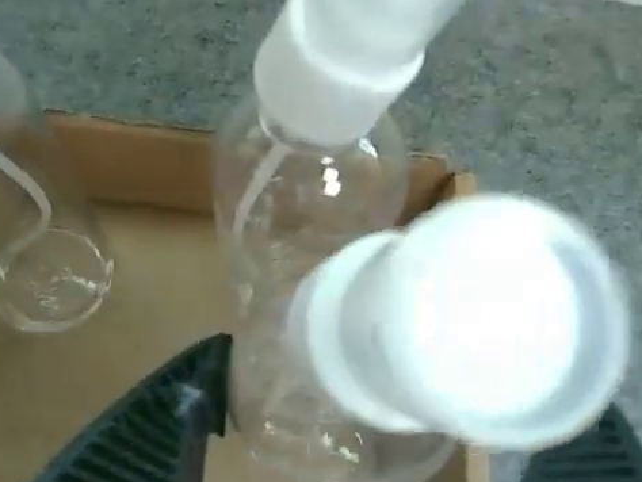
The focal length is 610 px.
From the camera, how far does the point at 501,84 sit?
25.3 centimetres

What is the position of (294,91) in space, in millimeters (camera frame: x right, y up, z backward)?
(-4, 23, -93)

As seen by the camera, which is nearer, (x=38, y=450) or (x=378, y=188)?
(x=378, y=188)

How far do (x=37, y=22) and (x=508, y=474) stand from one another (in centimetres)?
24.6

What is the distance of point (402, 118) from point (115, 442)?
0.599 ft

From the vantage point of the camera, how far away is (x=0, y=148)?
12.7 centimetres

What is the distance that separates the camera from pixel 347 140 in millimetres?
100

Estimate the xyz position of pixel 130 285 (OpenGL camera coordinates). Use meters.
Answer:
(-0.063, -0.014, -0.199)

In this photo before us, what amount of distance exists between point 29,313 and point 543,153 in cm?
19.2

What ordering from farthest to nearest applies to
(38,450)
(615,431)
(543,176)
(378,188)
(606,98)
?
(606,98), (543,176), (38,450), (378,188), (615,431)

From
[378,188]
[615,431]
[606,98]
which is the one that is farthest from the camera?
[606,98]

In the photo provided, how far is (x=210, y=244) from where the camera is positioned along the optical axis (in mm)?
208

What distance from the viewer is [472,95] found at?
0.249 meters

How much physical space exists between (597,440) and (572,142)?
6.92 inches

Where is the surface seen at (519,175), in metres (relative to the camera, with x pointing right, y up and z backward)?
(0.074, 0.025, -0.232)

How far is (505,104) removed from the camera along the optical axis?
0.814 feet

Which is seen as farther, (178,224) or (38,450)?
(178,224)

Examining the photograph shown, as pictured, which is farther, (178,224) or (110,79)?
(110,79)

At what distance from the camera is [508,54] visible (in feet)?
0.857

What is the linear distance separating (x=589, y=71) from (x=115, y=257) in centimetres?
20.5

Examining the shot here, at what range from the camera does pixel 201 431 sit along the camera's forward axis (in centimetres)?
9.9

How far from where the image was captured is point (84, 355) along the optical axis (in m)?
0.187

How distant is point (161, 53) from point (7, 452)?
0.523 feet
